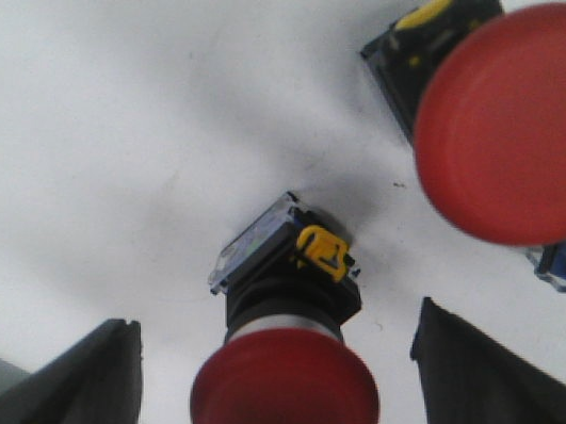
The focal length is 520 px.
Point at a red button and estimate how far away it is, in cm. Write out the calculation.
Location: (285, 404)
Endpoints: (191, 408), (377, 408)
Size in the image = 377 - 191 = 186 px
Actual size ~ 3.7 cm
Distance from the camera = focal length * actual size / size in the image = 520 * 3.7 / 186 = 10.3 cm
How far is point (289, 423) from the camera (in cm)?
10.4
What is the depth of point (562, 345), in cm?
18.7
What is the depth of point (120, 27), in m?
0.15
